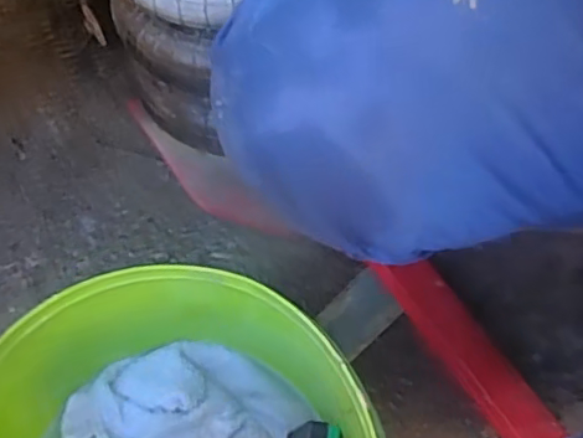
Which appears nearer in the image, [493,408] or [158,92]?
[493,408]

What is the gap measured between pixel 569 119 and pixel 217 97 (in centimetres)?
19.3

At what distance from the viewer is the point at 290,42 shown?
1.195 feet

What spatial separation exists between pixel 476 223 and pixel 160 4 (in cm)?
29.5

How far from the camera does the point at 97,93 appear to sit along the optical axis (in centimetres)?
79.6

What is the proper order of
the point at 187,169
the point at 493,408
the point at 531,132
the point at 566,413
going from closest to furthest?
the point at 531,132 → the point at 493,408 → the point at 566,413 → the point at 187,169

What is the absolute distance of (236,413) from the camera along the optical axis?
1.694ft

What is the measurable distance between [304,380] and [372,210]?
0.541 ft

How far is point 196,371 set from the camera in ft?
1.698

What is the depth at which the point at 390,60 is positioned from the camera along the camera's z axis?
348mm

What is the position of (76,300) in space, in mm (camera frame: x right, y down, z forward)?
(-133, 51, 432)

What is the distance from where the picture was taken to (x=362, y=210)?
0.392 metres

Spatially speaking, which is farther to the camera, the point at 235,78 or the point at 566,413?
the point at 566,413

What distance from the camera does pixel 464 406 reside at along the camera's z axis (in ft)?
2.182

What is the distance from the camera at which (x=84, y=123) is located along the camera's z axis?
0.781 meters

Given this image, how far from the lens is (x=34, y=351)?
44.3cm

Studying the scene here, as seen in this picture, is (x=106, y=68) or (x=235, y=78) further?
(x=106, y=68)

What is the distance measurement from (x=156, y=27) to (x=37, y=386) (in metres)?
0.309

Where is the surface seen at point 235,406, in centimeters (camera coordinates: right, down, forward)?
(-4.2, 14.1, 52.0)

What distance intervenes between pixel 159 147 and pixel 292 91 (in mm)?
420

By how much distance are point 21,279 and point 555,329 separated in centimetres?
53.5

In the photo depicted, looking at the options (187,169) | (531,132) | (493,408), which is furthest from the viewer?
(187,169)

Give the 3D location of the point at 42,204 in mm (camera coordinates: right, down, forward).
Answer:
(-261, -15, 737)
